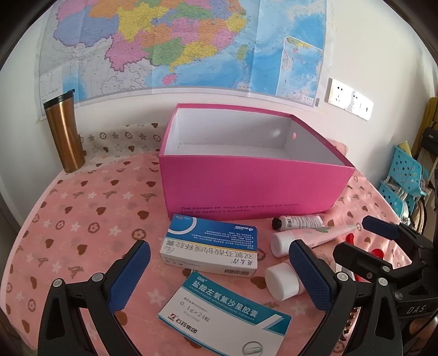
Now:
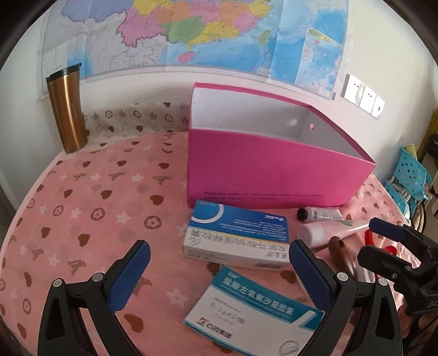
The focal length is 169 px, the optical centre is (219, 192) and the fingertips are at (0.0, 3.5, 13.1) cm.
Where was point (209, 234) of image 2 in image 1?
[182, 243]
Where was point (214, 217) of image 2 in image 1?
[187, 229]
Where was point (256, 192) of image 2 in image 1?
[228, 205]
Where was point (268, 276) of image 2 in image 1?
[239, 281]
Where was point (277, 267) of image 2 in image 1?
[245, 273]
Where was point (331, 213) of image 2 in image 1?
[308, 221]
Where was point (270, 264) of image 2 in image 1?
[237, 270]
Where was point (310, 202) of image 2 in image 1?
[285, 211]
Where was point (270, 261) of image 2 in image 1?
[237, 268]
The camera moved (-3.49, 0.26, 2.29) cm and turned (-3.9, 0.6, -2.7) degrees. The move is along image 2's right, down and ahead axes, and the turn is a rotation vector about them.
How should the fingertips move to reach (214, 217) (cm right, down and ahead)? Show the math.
Same point in image 1: (187, 229)
Lens distortion: small
Corrected for the turn = (187, 229) rotated by (3.9, -0.6, 2.7) degrees = (184, 216)
Shift in x = 184 − 214 = -30 px
Pixels from centre = 184 − 219 = -35 px
Depth = (focal length × move right − pixels from centre × move ahead) / shift = (169 × (-3.49) − (-35) × 2.29) / (-30) = (-589.81 − (-80.15)) / (-30) = -509.66 / (-30) = 17.0 cm
Right of the camera = (x − centre x) × depth / focal length = (214 − 219) × 17.0 / 169 = -0.5 cm
Down from the camera = (y − centre y) × depth / focal length = (217 − 192) × 17.0 / 169 = 2.5 cm
From the fingertips = (right, down, depth) − fingertips = (-0.5, 2.5, 17.0) − (0.0, 3.5, 13.1) = (-0.5, -1.0, 3.9) cm
Is that point where the fingertips would close? no
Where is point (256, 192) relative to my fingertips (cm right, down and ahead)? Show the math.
Same point in image 1: (228, 205)
Lens distortion: small
Corrected for the turn = (228, 205) rotated by (3.9, -0.6, 2.7) degrees = (226, 194)
Shift in x = 226 − 256 = -30 px
Pixels from centre = 226 − 219 = 7 px
Depth = (focal length × move right − pixels from centre × move ahead) / shift = (169 × (-3.49) − 7 × 2.29) / (-30) = (-589.81 − 16.03) / (-30) = -605.84 / (-30) = 20.2 cm
Right of the camera = (x − centre x) × depth / focal length = (256 − 219) × 20.2 / 169 = 4.4 cm
Down from the camera = (y − centre y) × depth / focal length = (192 − 192) × 20.2 / 169 = 0.0 cm
From the fingertips = (right, down, depth) − fingertips = (4.4, 0.0, 20.2) − (0.0, 3.5, 13.1) = (4.4, -3.5, 7.1) cm
Is that point where the fingertips would close? no
